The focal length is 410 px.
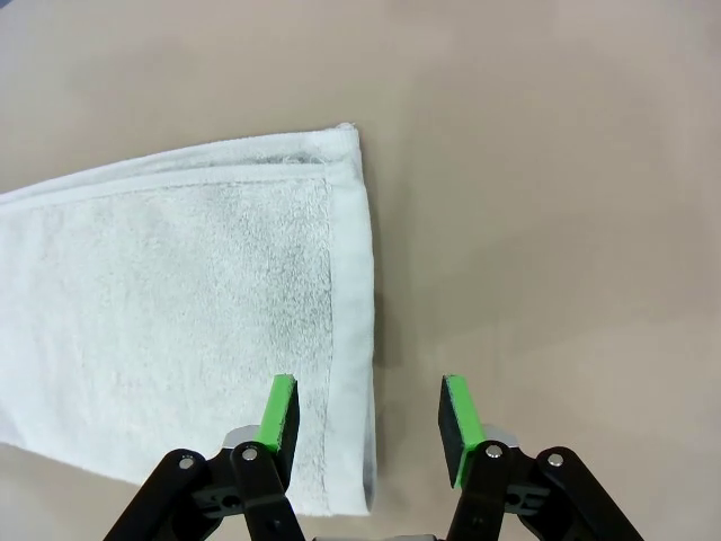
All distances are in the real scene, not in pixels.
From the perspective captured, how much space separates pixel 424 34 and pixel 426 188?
2.76 inches

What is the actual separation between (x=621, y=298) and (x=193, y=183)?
20.7 centimetres

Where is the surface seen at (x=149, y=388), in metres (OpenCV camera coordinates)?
(-0.115, 0.059, 0.195)

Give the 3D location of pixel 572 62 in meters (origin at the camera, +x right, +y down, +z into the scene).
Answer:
(0.096, -0.099, 0.150)

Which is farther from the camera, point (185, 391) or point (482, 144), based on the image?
point (185, 391)

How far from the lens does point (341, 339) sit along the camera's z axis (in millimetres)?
179

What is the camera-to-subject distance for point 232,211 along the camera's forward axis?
175 millimetres

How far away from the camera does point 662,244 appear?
0.159m

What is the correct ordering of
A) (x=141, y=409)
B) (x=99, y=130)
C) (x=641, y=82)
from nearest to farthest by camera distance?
(x=641, y=82)
(x=99, y=130)
(x=141, y=409)

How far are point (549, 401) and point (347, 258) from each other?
0.118 m

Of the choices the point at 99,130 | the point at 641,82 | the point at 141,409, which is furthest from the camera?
the point at 141,409

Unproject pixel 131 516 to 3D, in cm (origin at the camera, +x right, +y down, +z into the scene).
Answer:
(-5.4, 5.5, 7.3)

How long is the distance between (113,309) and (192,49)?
0.139 metres

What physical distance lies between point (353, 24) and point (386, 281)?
116mm

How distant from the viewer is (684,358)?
0.549ft

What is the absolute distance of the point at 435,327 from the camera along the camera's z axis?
0.177m

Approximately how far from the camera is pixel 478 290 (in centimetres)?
17.2

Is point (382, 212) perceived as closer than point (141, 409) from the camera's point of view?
Yes

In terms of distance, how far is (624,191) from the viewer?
158mm

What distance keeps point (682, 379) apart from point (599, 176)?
0.122m

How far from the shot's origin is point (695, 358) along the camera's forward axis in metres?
0.167

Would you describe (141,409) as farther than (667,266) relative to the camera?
Yes

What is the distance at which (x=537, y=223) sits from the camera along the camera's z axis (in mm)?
165
